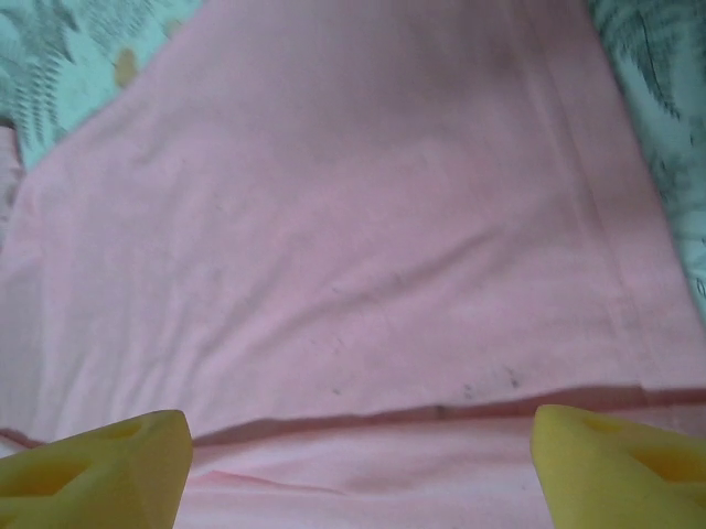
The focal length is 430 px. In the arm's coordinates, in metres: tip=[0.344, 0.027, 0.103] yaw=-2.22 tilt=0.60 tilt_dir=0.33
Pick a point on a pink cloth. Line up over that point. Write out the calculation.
Pink cloth: at (364, 208)
Spot straight below the gripper: (469, 328)
Gap right in the picture ≈ -0.045 m
Gap up in the picture ≈ 0.048 m
Picture right, in the arm's axes = (cos(yaw), sin(yaw)) = (cos(-2.22), sin(-2.22)) = (-0.605, -0.797)
Picture up, in the arm's axes = (-sin(yaw), cos(yaw)) = (0.797, -0.605)
Move = gap right × picture right + gap up × picture up = -0.045 × (-0.605, -0.797) + 0.048 × (0.797, -0.605) = (0.065, 0.007) m
Target = tip + move = (0.344, 0.027) + (0.065, 0.007) = (0.409, 0.034) m
Distance to move = √(0.065² + 0.007²) = 0.065 m
Lined up already (within 0.02 m)? 0.065 ≥ 0.02, so no
